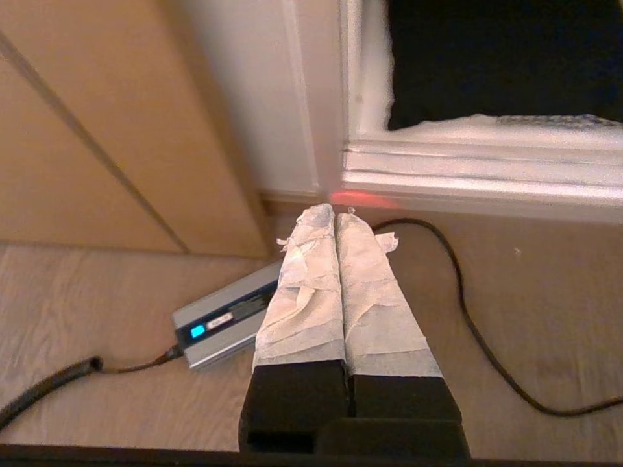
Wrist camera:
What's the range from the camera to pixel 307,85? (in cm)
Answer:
Looks like 55.2 cm.
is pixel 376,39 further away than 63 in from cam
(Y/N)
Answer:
N
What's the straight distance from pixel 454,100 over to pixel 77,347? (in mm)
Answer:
Around 801 mm.
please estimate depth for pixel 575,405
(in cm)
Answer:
About 65.0 cm.
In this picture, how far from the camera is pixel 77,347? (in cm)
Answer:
Roughly 74.8 cm from the viewpoint.
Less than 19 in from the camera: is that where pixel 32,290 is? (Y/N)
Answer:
N
